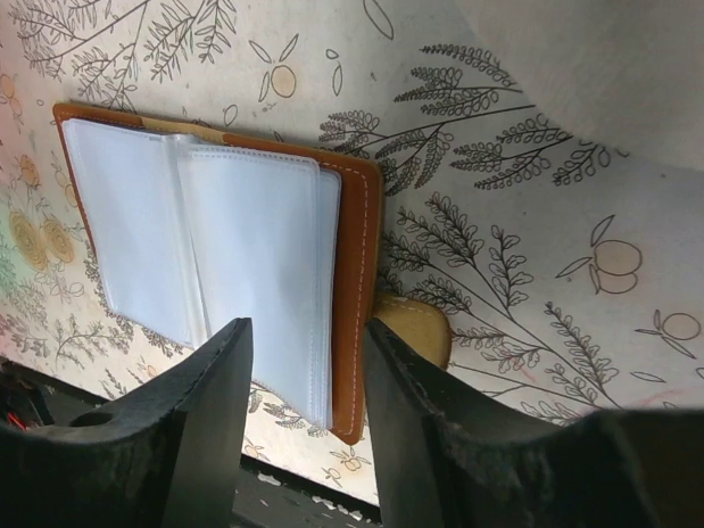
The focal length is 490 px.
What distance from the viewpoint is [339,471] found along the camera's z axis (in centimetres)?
20.7

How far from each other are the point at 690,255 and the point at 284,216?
103 millimetres

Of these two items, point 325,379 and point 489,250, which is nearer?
point 489,250

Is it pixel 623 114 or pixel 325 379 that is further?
pixel 325 379

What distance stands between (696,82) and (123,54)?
17.5cm

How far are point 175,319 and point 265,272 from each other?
66mm

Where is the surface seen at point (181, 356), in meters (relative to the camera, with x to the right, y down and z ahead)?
(-0.086, 0.047, 0.240)

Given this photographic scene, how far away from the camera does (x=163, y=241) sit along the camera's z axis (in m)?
0.192

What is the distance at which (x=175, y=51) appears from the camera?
160 mm

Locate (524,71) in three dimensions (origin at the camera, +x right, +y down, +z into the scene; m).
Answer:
(0.029, -0.032, 0.085)

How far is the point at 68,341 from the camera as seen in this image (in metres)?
0.314

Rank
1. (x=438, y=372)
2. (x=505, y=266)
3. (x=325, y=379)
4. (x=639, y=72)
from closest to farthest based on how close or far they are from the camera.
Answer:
(x=639, y=72)
(x=438, y=372)
(x=505, y=266)
(x=325, y=379)

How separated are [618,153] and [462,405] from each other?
0.065 m

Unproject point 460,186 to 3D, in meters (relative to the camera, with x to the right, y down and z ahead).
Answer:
(0.027, -0.020, 0.129)

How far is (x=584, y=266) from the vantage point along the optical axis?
122mm

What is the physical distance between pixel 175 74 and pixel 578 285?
0.141 meters

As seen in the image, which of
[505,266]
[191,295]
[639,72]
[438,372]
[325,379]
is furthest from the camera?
[191,295]

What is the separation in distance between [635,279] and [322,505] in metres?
0.171

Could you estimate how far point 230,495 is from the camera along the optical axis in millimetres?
107

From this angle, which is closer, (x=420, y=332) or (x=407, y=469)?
(x=407, y=469)

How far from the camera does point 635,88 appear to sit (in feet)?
0.245

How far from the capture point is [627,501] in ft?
0.103

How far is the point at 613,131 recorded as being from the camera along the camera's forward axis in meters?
0.083
